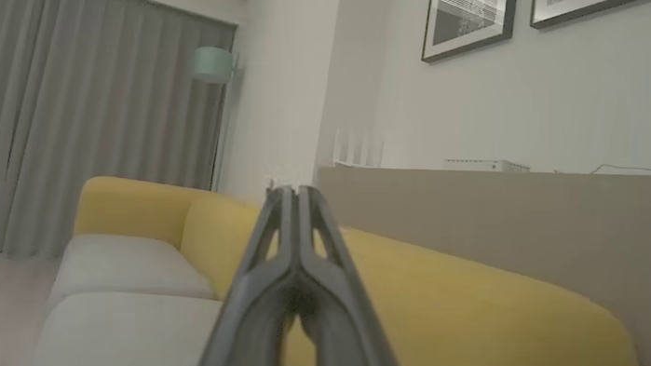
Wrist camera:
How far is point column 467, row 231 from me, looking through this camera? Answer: From the viewpoint of this photo, point column 467, row 231 is 1168 mm away.
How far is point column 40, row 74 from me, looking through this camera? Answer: From the viewpoint of this photo, point column 40, row 74 is 3149 mm away.
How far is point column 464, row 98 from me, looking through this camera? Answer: From the viewpoint of this photo, point column 464, row 98 is 1645 mm away.
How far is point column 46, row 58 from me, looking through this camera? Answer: From the viewpoint of this photo, point column 46, row 58 is 3165 mm away.
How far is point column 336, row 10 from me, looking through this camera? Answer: From the viewpoint of this photo, point column 336, row 10 is 2034 mm away.
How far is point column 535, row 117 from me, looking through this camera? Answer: From the viewpoint of this photo, point column 535, row 117 is 1366 mm away.
